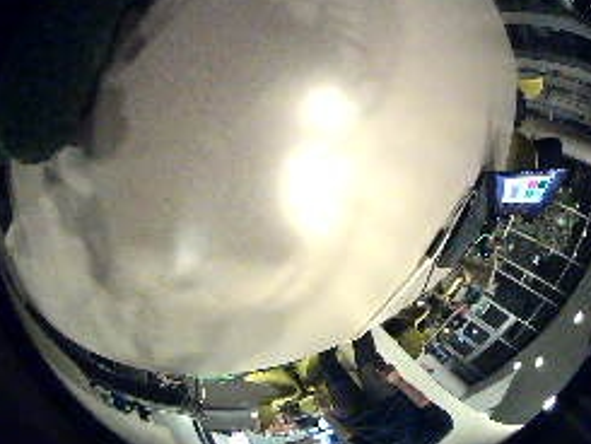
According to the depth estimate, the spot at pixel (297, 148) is 11.4 centimetres from the camera.
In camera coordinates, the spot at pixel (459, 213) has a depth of 31.5 centimetres.
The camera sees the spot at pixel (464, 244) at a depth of 41.4 centimetres.
